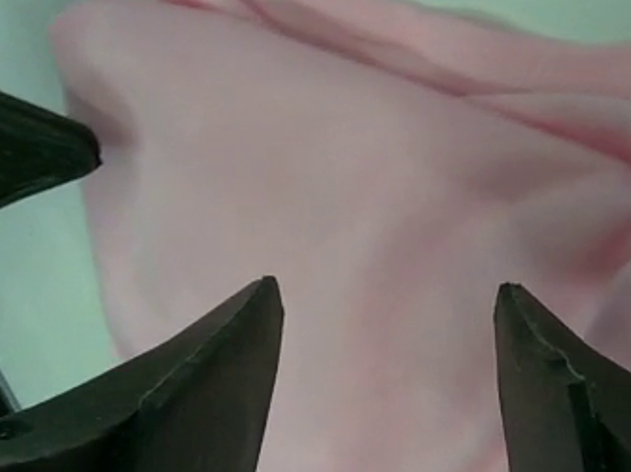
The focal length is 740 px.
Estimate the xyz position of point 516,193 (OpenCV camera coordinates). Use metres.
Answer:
(0.051, -0.011, 0.181)

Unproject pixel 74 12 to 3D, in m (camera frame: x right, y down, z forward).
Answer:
(-0.088, -0.083, 0.284)

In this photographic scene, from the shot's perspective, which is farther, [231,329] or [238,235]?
[238,235]

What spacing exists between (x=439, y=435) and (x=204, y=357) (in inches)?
5.66

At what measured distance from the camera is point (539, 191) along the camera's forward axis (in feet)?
0.578

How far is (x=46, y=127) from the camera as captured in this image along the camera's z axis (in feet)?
0.852

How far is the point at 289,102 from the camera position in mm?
235

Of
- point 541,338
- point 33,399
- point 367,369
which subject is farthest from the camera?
point 33,399

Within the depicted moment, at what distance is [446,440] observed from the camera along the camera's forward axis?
0.228 meters

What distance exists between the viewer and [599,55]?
0.171m

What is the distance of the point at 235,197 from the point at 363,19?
7.7 cm

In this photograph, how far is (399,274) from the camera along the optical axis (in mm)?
215

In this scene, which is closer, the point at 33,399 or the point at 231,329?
the point at 231,329

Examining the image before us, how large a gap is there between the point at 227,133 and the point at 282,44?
0.125 ft

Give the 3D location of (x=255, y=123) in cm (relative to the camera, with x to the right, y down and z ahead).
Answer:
(-1.9, -3.7, 24.8)

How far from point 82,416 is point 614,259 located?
0.395 ft

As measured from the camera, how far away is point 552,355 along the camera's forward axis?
10.1 cm

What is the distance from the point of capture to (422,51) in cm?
21.0

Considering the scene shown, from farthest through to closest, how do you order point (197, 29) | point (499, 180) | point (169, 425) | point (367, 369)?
point (197, 29)
point (367, 369)
point (499, 180)
point (169, 425)

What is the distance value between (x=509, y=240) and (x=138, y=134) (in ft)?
0.526

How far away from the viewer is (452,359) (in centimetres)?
21.8
